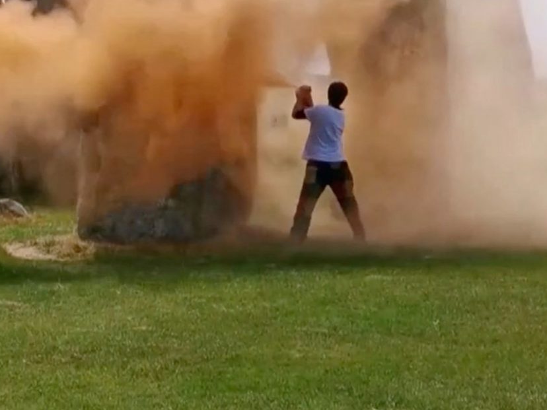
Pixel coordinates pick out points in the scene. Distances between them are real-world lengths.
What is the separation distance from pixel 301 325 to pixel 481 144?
15.9 meters

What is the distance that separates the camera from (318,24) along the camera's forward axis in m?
18.3

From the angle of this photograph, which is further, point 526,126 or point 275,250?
point 526,126

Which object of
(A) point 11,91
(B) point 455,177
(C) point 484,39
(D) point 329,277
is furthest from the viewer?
(C) point 484,39

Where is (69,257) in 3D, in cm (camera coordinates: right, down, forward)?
(-185, 48, 1624)

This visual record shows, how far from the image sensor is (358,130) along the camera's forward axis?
62.8 feet

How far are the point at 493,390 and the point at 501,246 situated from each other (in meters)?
6.93

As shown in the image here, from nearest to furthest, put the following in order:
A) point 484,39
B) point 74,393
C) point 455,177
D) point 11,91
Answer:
point 74,393 < point 11,91 < point 455,177 < point 484,39

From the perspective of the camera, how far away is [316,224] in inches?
742

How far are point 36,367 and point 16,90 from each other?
6.91 metres

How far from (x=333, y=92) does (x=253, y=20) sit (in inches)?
42.1

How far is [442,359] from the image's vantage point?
1049 cm

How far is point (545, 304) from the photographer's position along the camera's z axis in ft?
41.2

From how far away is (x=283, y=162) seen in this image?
70.1ft

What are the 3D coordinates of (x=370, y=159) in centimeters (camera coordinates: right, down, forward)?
(102, -49, 1909)

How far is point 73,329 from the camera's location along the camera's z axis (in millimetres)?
11434

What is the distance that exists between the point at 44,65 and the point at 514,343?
279 inches

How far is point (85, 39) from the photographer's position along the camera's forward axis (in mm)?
16779

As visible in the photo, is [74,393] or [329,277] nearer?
[74,393]

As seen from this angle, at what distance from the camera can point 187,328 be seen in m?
11.5

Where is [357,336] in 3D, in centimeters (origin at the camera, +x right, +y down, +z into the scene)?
(52, 82, 1133)

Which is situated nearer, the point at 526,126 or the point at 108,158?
the point at 108,158

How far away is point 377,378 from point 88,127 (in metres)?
7.66
